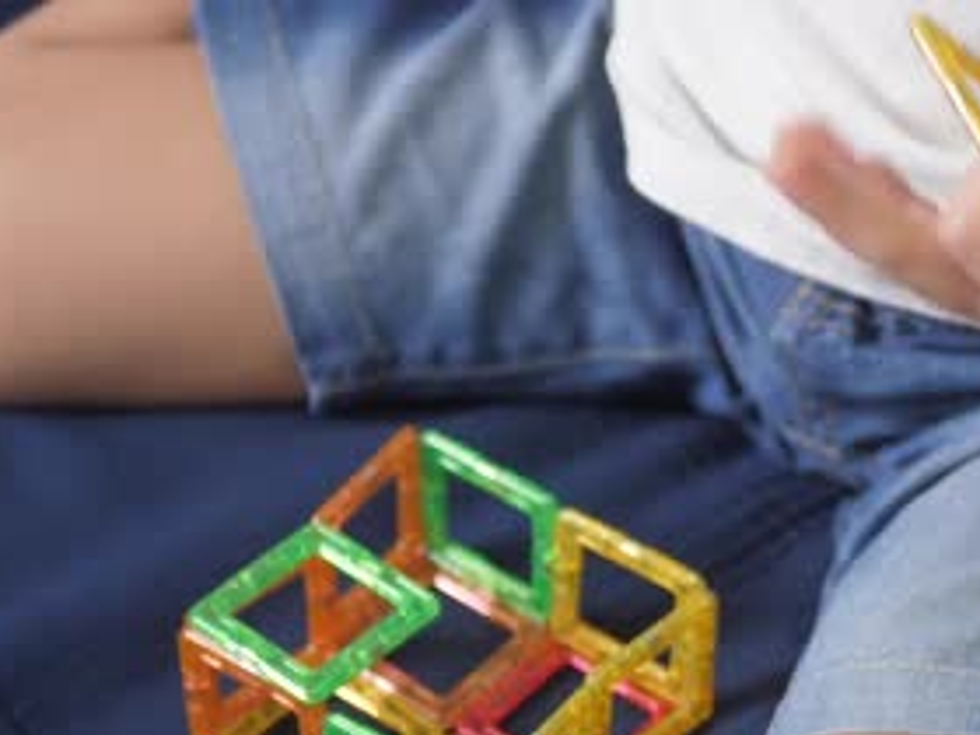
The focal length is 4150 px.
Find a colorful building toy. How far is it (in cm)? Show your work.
Pixel: (467, 722)
Endpoints: (187, 680), (712, 673)
Size in the image = √((712 − 187)² + (680 − 673)²) = 525 px
Actual size ≈ 13.1 cm
Distance from the camera = focal length × actual size / size in the image = 4150 × 13.1 / 525 = 103.6 cm
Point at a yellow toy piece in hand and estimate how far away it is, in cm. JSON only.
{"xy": [974, 99], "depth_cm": 88.5}
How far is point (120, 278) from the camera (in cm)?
111.1
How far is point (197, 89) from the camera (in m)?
1.13
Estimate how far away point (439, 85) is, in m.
1.11
